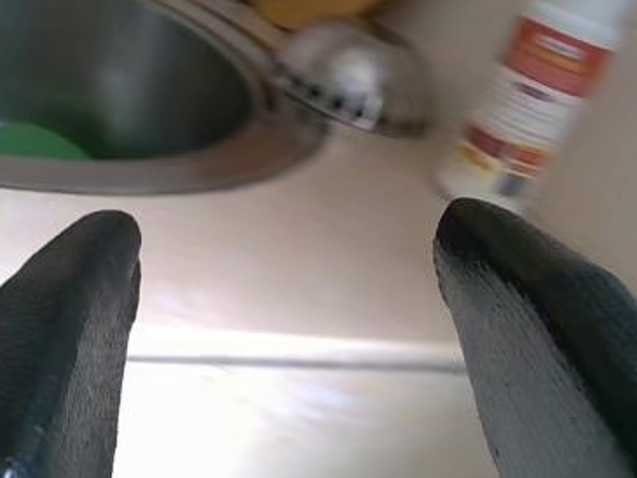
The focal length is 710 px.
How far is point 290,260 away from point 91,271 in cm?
19.4

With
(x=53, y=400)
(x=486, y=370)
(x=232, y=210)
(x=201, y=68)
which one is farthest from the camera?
(x=201, y=68)

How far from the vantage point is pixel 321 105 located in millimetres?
478

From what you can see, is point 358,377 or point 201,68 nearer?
point 358,377

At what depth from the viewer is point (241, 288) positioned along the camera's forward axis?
0.242 metres

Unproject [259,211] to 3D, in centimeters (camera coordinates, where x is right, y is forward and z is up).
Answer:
(-2.6, 29.9, 1.2)

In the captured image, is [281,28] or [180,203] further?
[281,28]

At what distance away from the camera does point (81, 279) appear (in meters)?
0.076

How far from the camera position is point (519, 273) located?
82 millimetres

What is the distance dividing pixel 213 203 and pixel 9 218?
0.090 metres

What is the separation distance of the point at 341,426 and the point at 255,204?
3.91 inches

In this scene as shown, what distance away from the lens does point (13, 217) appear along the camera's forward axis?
223 mm

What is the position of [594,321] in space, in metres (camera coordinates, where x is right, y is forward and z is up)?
(0.026, 0.071, -0.008)

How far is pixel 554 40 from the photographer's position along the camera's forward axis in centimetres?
38.2

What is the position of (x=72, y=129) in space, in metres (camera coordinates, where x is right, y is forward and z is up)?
(-0.222, 0.607, 0.098)

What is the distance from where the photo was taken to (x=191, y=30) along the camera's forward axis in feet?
1.868

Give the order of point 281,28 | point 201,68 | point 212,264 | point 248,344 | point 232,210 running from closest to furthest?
point 248,344
point 212,264
point 232,210
point 201,68
point 281,28

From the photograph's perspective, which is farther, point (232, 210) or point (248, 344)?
point (232, 210)

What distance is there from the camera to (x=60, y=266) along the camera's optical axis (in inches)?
3.10

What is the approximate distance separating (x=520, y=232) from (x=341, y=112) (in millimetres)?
395

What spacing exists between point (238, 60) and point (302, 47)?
2.67 inches

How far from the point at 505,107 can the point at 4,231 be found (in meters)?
0.283

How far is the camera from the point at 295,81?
0.487 m
